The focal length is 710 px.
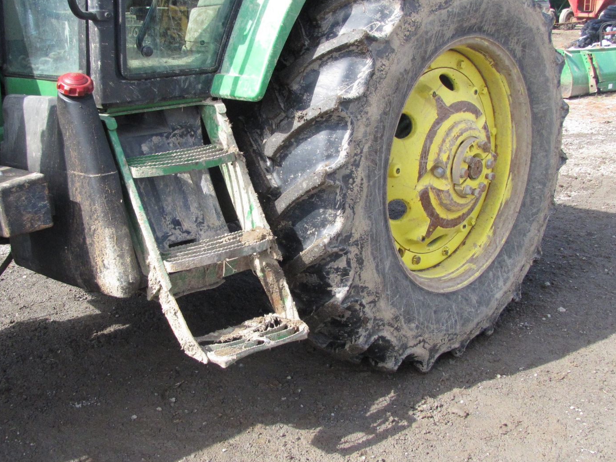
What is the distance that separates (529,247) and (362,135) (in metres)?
1.26

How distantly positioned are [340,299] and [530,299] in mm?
1457

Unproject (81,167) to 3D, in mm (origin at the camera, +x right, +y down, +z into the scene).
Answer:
(-650, -183, 2008)

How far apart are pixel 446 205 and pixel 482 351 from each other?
2.06 ft

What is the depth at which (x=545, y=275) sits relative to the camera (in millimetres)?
3707

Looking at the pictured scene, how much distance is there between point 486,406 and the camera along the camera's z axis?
2.60 metres

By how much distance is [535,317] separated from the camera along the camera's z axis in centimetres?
328

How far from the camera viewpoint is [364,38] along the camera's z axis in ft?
7.39

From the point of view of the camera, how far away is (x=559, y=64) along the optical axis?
3169 mm

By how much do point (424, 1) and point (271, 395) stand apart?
1.50 m

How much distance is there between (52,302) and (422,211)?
184 cm

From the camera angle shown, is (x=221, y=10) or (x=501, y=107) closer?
(x=221, y=10)

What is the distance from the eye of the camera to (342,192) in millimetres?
2281

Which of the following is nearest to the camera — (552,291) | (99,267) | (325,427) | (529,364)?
(99,267)

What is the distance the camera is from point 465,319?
2860 millimetres

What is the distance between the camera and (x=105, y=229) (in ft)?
6.66

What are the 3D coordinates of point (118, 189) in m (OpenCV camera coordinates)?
(-0.55, -0.12, 2.03)

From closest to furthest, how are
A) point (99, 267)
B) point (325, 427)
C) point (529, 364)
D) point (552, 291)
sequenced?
point (99, 267)
point (325, 427)
point (529, 364)
point (552, 291)

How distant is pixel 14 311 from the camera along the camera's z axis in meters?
3.32

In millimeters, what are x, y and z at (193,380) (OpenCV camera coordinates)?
(-433, 567, 2693)

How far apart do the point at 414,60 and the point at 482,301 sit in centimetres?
106

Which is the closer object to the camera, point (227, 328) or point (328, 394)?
point (227, 328)
